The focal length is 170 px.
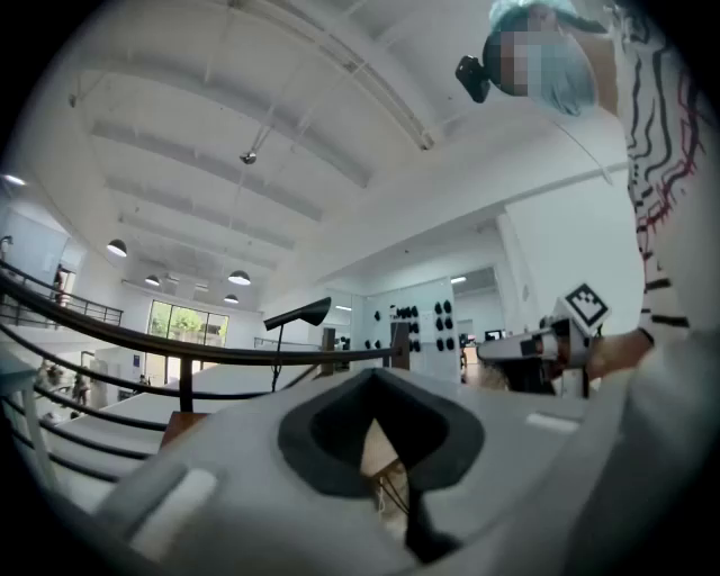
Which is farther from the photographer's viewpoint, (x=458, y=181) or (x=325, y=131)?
(x=325, y=131)

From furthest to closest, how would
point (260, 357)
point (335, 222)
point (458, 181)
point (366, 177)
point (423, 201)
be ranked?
1. point (335, 222)
2. point (366, 177)
3. point (423, 201)
4. point (458, 181)
5. point (260, 357)

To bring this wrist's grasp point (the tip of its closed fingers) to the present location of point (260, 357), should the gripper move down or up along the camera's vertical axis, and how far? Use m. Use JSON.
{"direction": "down", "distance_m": 0.366}

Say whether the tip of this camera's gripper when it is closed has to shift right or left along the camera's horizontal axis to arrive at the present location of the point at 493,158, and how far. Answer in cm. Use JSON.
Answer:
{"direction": "right", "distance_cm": 140.5}

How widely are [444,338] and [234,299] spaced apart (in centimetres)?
745.1

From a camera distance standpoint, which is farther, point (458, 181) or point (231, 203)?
point (231, 203)

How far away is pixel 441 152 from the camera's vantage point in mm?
1954

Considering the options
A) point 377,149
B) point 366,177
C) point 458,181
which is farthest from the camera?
point 366,177

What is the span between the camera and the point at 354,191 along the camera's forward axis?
3296mm

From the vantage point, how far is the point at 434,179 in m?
1.951

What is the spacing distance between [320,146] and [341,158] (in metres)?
0.420

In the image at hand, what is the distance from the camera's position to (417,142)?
2.081 metres

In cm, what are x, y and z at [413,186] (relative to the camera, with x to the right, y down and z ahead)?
(64.5, -142.1, 220.4)

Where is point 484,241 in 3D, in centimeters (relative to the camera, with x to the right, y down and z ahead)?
(264.7, -99.8, 339.6)

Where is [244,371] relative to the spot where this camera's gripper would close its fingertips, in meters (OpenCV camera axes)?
(-1.580, 1.055, 1.631)

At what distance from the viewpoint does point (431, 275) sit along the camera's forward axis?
4093mm

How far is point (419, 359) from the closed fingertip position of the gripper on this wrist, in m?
4.445

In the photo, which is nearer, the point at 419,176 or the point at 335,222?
the point at 419,176

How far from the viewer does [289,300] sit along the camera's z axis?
4.604 metres

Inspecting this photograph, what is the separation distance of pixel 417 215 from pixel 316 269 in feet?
7.934

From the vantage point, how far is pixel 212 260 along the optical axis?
4.689 meters

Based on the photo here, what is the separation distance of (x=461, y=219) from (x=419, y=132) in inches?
60.88

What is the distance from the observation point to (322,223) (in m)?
4.063

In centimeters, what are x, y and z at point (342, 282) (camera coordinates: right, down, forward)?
(-77.1, -5.7, 501.7)

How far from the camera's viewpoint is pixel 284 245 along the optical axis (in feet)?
15.611

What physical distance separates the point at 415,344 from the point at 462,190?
3584mm

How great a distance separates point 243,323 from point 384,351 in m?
7.015
